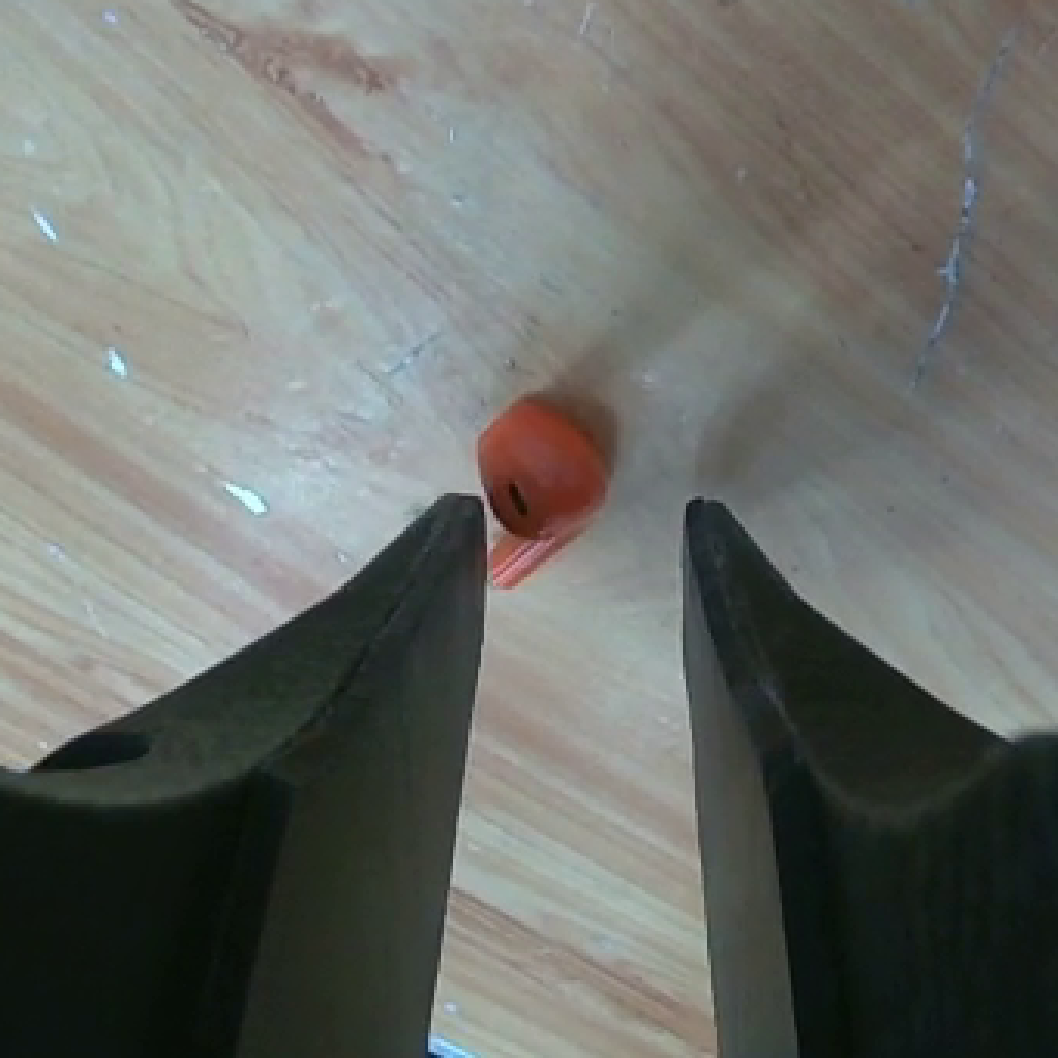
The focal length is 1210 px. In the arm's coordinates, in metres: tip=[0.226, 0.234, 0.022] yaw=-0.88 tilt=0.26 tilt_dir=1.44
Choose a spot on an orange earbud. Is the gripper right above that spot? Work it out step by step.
Orange earbud: at (541, 466)
Going straight down, the gripper lands at: (584, 520)
Gap right in the picture ≈ -0.005 m
Gap up in the picture ≈ 0.008 m
Picture right, in the arm's axes = (cos(yaw), sin(yaw)) = (cos(-0.88), sin(-0.88)) = (0.637, -0.771)
Picture up, in the arm's axes = (-sin(yaw), cos(yaw)) = (0.771, 0.637)
Move = gap right * picture right + gap up * picture up = -0.005 * (0.637, -0.771) + 0.008 * (0.771, 0.637) = (0.003, 0.009) m
Goal = tip + move = (0.226, 0.234) + (0.003, 0.009) = (0.229, 0.243) m
Length of the move = sqrt(0.003^2 + 0.009^2) = 0.009 m
Lined up (within 0.02 m)? 0.009 < 0.02, so yes
